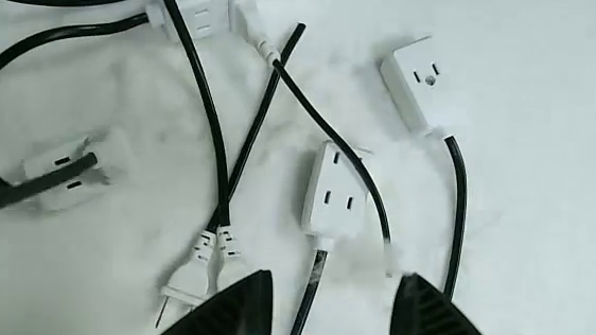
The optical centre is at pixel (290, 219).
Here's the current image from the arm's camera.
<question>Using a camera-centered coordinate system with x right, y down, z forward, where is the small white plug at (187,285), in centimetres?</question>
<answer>-5.2, 3.3, 24.3</answer>
